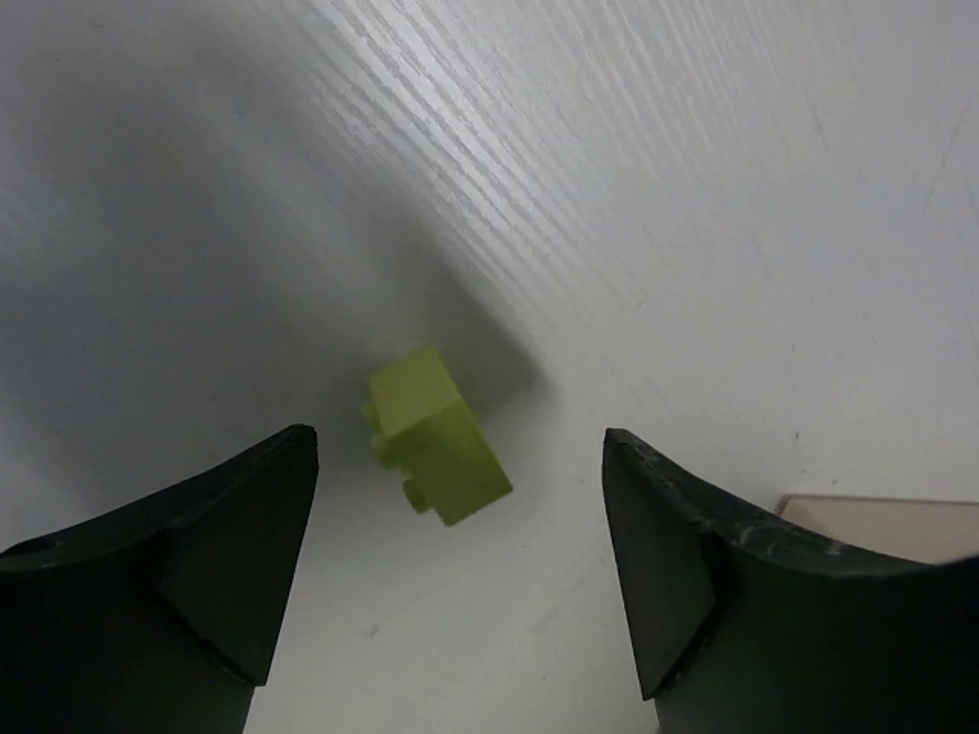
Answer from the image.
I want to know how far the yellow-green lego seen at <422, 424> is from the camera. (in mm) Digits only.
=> 134
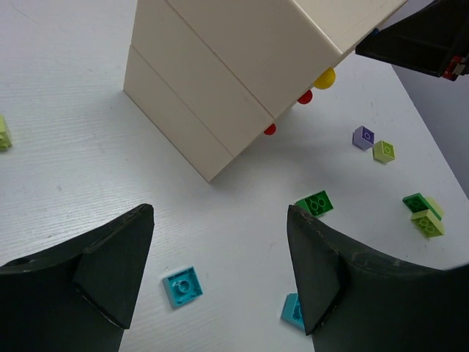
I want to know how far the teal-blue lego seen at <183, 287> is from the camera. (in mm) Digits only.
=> 313
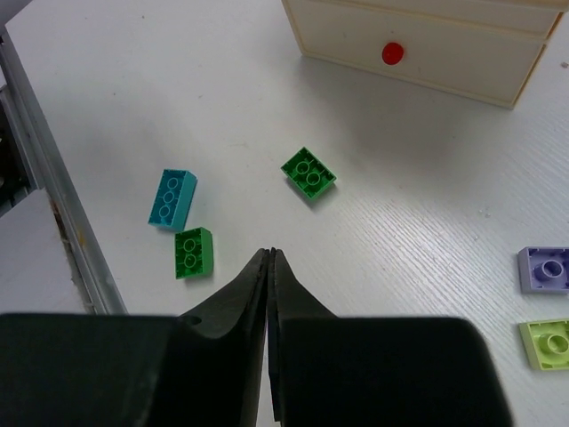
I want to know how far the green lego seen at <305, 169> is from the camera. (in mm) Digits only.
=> 343
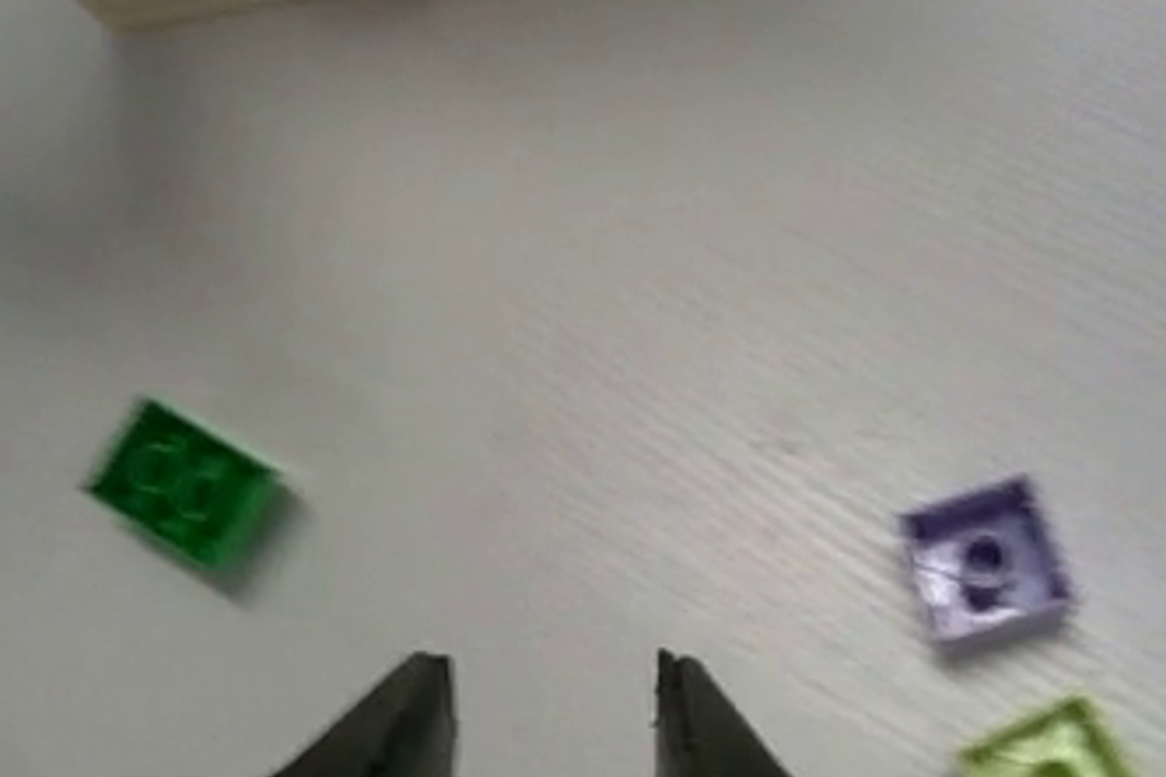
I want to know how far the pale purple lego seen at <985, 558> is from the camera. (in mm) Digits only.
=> 310
